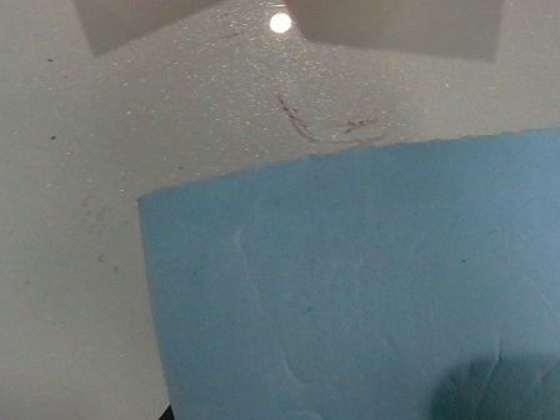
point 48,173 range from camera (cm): 17.6
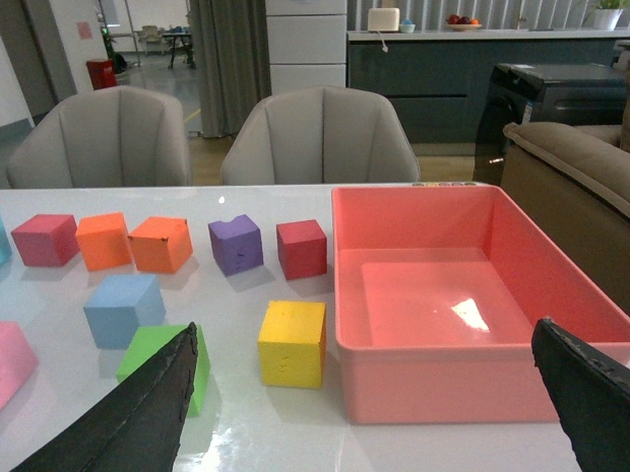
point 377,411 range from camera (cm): 35.1
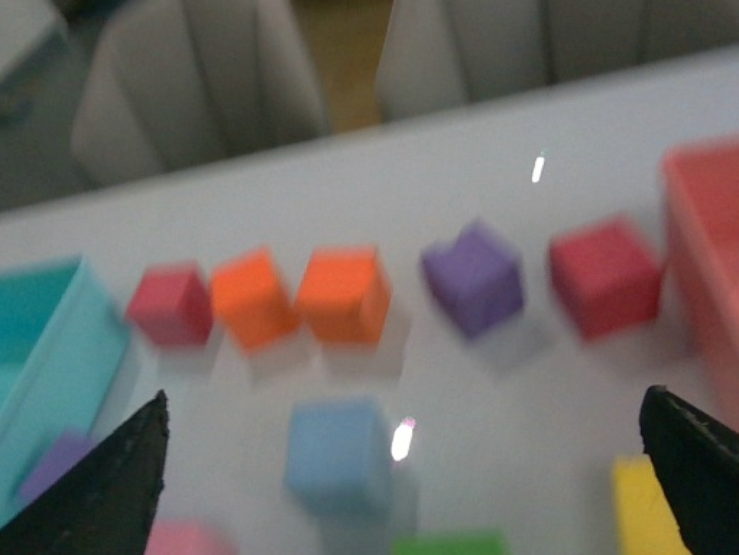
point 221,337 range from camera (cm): 56.8
